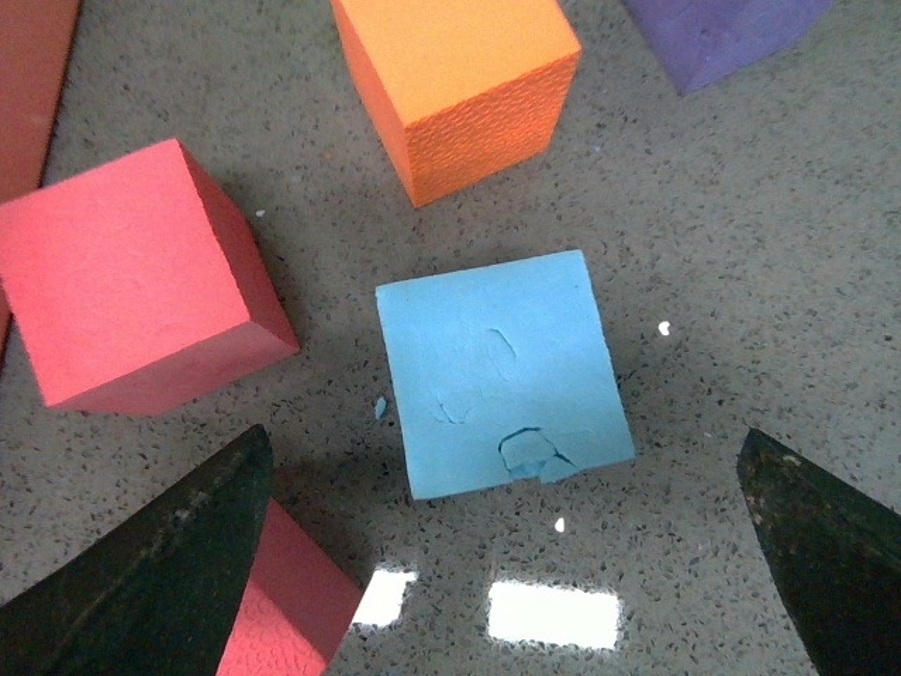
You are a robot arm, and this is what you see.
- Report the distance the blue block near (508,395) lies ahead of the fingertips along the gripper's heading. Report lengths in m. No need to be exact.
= 0.04
